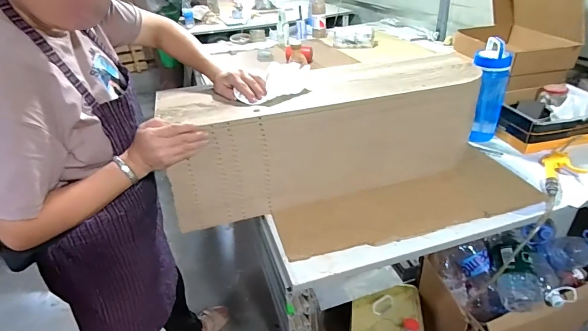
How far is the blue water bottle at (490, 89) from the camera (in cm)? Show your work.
Endpoints: (497, 36), (477, 142)
Actual span ≈ 31.4 cm
Apparent span = √((497 − 477)² + (142 − 36)²) = 108 px
Focal length ≈ 360 px
Distance from the camera = focal length × actual span / apparent span = 360 × 31.4 / 108 = 104.7 cm
